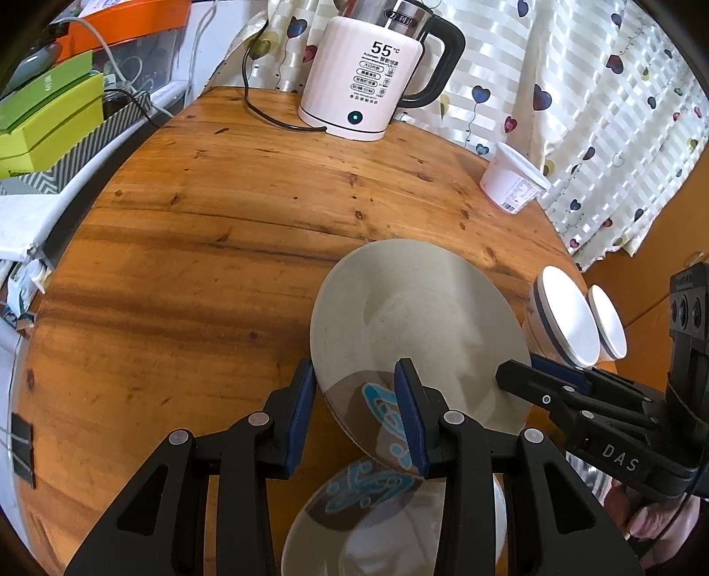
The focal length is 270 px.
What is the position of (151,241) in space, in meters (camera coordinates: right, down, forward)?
(-0.158, -0.044, 0.169)

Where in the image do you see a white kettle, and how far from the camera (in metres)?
[364,75], 0.264 metres

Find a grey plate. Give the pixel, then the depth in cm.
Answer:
(421,328), 15.7 cm

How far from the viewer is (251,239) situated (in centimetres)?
20.1

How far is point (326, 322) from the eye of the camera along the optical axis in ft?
0.422

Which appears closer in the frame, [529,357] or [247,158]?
[529,357]

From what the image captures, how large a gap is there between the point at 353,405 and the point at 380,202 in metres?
0.225

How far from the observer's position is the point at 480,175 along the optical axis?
452 millimetres

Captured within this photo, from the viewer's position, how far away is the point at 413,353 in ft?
0.486

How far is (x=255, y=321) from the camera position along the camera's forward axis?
0.169m

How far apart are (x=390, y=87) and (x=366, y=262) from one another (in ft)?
0.973

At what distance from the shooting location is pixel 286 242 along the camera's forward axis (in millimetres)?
210

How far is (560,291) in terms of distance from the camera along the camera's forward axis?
9.15 inches

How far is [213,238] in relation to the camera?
0.624ft

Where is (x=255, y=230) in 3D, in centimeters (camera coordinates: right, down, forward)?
(-7.8, -5.4, 20.6)

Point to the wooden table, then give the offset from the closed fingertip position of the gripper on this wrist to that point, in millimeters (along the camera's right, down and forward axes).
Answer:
(200, 248), offset (-115, -71, 51)

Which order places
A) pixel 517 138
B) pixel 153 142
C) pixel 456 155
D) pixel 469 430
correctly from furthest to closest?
pixel 517 138, pixel 456 155, pixel 153 142, pixel 469 430

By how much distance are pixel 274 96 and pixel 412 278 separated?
1.461ft

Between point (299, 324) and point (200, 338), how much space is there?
0.067 m

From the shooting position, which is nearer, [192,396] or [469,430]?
[469,430]
